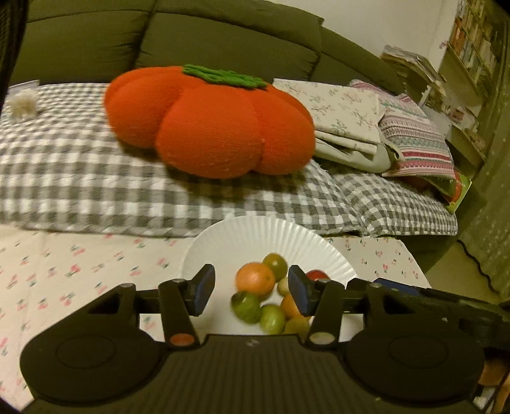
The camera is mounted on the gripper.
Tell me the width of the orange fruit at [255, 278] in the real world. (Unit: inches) Roughly 1.6 inches.
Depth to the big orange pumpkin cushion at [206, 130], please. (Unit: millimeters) That's 250 millimeters.
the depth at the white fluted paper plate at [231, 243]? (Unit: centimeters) The depth is 27.4 centimeters.
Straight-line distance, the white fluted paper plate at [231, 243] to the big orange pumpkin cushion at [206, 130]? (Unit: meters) 0.133 meters or so.
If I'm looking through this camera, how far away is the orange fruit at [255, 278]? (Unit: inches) Maybe 9.2 inches.
